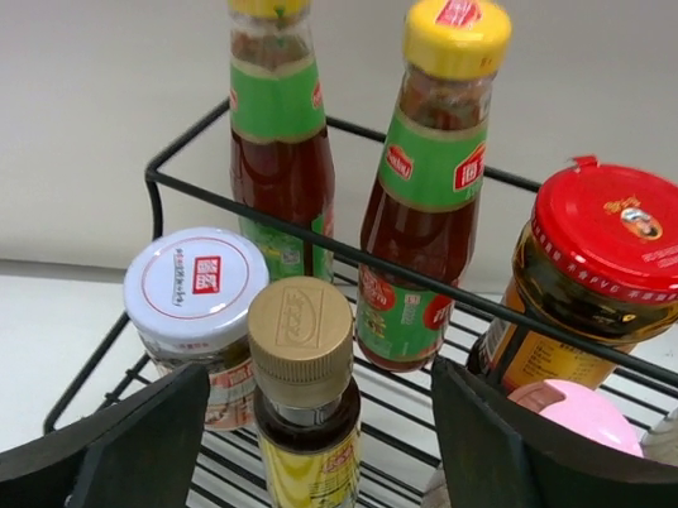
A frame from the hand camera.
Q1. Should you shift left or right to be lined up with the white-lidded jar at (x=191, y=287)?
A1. Left.

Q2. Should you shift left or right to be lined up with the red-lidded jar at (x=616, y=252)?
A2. Right.

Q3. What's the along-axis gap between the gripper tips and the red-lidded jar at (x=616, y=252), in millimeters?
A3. 40 mm.

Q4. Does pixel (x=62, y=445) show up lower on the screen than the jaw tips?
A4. Yes.

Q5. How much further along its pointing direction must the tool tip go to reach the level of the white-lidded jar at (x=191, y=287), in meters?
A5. 0.059 m.

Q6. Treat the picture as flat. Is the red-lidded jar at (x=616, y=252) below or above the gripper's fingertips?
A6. Above.

